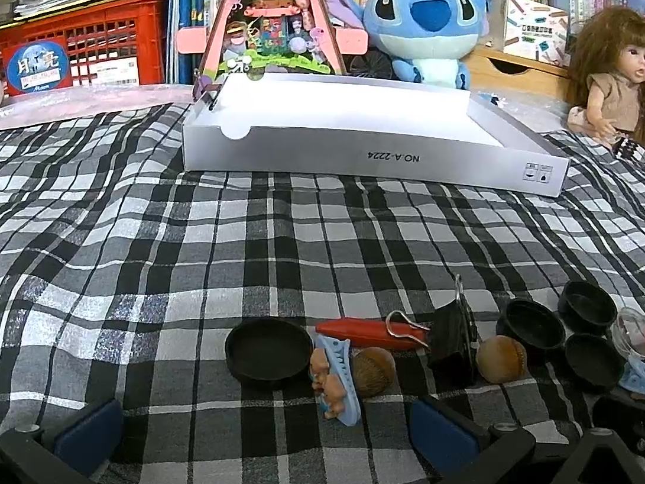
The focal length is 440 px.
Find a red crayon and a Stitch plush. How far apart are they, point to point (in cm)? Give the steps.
Red crayon: pixel (360, 332), depth ~ 17.3 cm
Stitch plush: pixel (425, 23), depth ~ 40.5 cm
Difference in the image plane ~ 34.8 cm
Depth difference = 40.5 - 17.3 = 23.2 cm
Distance = sqrt(difference in the image plane**2 + depth difference**2) = sqrt(34.8**2 + 23.2**2) = 41.8 cm
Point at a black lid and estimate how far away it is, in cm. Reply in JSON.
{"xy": [269, 358], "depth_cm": 16.8}
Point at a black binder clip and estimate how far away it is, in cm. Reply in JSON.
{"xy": [452, 337], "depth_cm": 16.5}
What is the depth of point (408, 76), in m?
0.462
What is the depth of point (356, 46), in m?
0.463
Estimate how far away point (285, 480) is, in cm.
13.1
